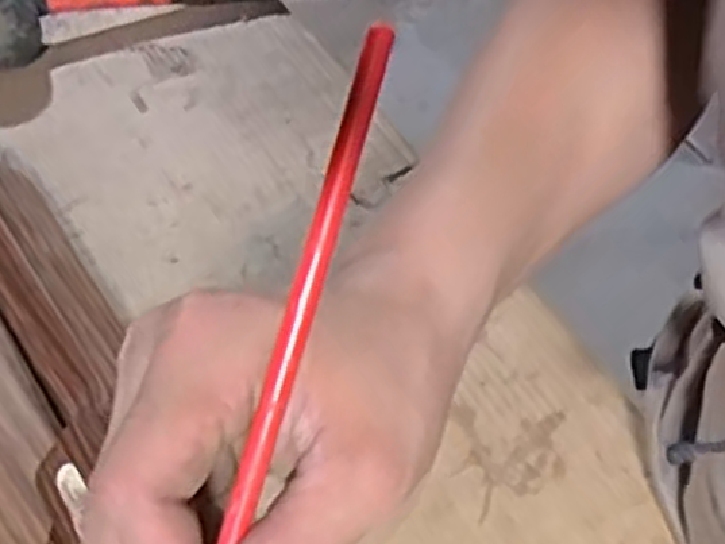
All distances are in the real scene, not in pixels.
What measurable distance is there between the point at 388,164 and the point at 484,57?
0.417 meters

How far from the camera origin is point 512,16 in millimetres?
391

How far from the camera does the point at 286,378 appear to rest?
243mm

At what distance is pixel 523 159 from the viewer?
1.144 ft

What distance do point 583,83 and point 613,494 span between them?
28.0 centimetres

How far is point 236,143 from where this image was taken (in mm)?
814

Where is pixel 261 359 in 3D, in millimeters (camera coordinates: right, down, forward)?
(-24, 21, 240)

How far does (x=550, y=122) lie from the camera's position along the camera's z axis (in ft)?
1.178

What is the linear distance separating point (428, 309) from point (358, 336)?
33 millimetres

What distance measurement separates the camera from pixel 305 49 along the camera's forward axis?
3.066 ft

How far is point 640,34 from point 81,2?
2.230ft

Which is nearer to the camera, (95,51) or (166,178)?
(166,178)

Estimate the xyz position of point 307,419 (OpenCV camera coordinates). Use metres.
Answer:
(-0.013, 0.037, 0.250)

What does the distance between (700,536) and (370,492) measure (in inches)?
12.40

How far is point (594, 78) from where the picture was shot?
0.369 m

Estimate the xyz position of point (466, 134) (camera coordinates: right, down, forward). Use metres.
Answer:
(0.036, -0.046, 0.352)

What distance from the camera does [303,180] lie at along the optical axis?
0.784m

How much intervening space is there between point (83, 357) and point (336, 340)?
1.136 feet

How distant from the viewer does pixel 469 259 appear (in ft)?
1.020
